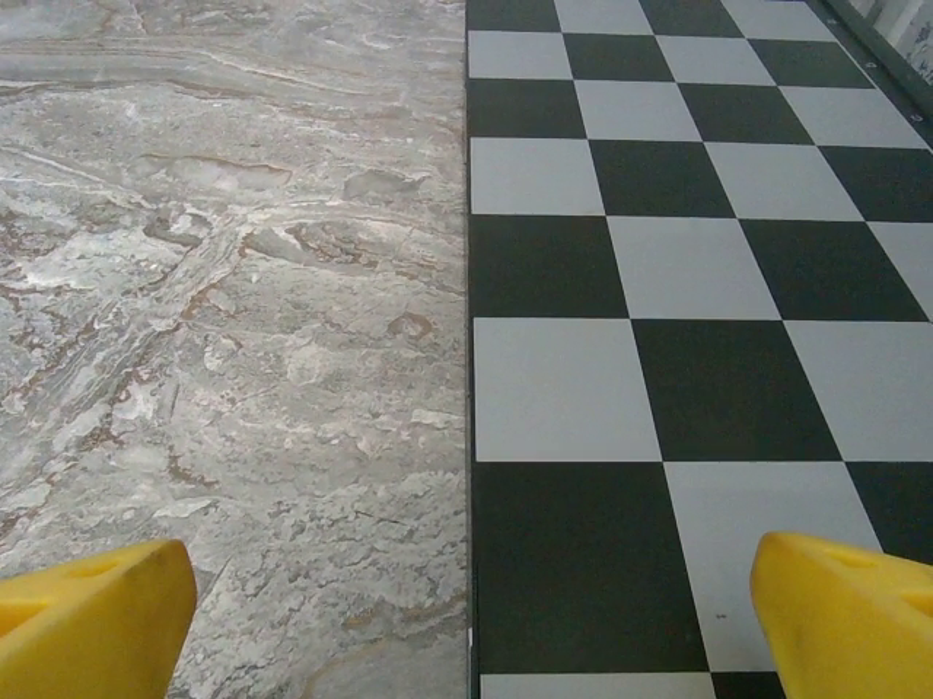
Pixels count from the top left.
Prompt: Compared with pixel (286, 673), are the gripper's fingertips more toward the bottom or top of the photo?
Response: top

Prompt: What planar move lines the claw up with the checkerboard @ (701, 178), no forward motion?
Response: right: 7.4 centimetres, up: 4.4 centimetres

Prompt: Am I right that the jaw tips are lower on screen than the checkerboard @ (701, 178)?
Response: yes

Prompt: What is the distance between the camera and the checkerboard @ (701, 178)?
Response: 18.2 centimetres

